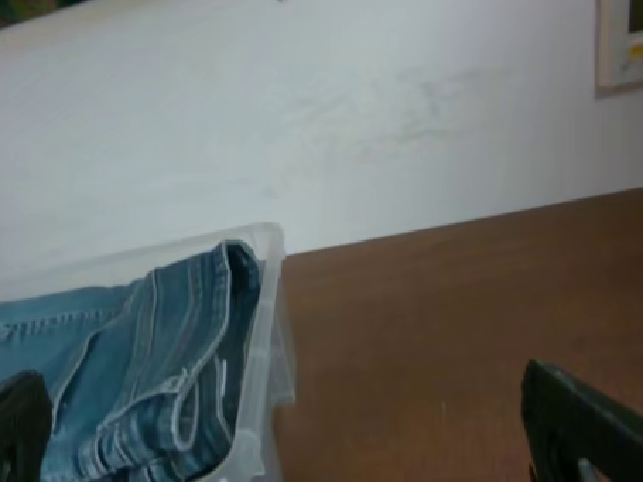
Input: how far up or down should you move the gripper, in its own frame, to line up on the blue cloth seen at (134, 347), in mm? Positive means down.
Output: 152
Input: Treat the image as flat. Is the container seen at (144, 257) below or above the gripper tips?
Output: above
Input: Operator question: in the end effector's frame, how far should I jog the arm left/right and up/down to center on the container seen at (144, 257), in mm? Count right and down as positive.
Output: -120, 140
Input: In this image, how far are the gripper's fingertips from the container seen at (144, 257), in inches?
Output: 14.4
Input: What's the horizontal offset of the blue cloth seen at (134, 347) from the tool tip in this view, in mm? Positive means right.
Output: -99
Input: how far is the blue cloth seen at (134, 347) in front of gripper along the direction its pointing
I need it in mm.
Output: 199
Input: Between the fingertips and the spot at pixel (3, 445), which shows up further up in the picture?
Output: the fingertips
